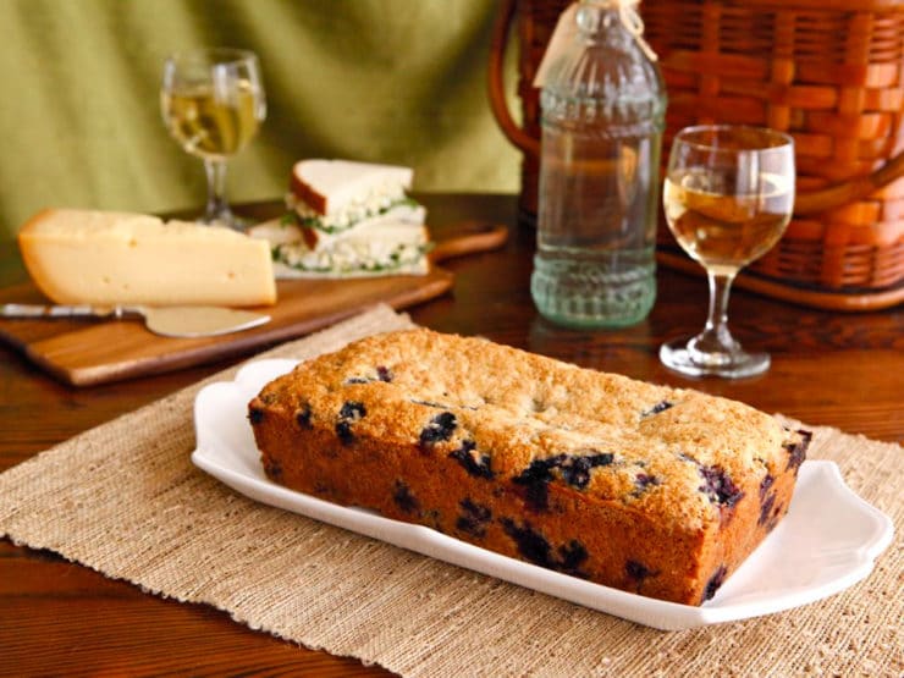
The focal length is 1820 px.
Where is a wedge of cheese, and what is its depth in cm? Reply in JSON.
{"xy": [143, 260], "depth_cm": 108.0}
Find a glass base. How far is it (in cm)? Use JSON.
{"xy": [711, 359], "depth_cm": 102.1}
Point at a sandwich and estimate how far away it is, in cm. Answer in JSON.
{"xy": [348, 222], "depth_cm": 117.3}
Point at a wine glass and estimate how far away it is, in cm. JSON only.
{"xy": [726, 227], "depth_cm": 97.8}
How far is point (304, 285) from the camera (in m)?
1.146
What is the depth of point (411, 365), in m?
0.866
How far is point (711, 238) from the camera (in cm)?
98.7
